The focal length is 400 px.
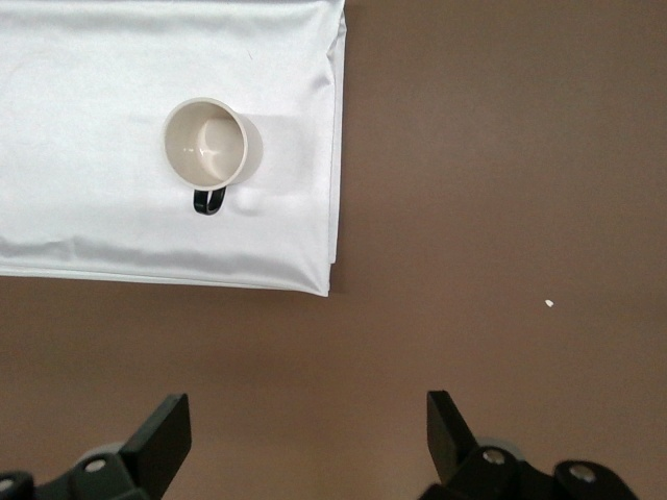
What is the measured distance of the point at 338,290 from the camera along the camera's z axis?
0.53 metres

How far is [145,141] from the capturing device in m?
0.51

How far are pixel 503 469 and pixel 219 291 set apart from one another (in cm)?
48.9

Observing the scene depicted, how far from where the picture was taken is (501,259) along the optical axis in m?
0.51

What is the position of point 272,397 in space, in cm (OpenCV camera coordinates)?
(-9.0, 20.6, 57.0)

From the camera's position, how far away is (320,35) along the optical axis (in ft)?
1.51

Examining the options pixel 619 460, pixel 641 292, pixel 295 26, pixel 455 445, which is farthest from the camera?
pixel 619 460

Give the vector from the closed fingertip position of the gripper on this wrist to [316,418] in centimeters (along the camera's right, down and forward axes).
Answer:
(-1.7, 17.7, 40.7)

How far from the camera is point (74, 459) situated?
24.24 inches

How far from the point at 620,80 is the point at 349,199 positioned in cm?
34.0

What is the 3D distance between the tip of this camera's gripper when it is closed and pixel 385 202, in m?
0.37

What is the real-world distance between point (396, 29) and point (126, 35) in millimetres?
326

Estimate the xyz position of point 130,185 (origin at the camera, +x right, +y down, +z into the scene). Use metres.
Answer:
(-0.267, -0.086, 0.523)

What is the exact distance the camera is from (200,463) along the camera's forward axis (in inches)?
23.63

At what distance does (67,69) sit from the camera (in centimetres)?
49.9

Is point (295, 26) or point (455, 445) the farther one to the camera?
point (295, 26)

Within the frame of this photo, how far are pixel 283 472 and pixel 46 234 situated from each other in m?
0.47

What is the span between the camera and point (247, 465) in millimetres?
595

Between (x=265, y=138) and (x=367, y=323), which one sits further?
(x=367, y=323)

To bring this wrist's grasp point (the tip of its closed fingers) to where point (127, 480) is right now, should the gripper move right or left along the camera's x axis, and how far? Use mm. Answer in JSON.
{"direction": "left", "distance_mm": 41}

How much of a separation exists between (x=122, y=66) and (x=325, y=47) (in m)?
0.25

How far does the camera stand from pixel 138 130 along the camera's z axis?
1.673ft

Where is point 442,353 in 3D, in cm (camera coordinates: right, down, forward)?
(14.2, 13.6, 53.8)

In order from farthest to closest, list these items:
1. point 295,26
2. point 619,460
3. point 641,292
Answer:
point 619,460 > point 641,292 > point 295,26

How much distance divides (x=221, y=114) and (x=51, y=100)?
0.750 feet

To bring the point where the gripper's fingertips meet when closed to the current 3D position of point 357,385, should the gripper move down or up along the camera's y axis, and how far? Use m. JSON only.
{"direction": "down", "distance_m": 0.126}
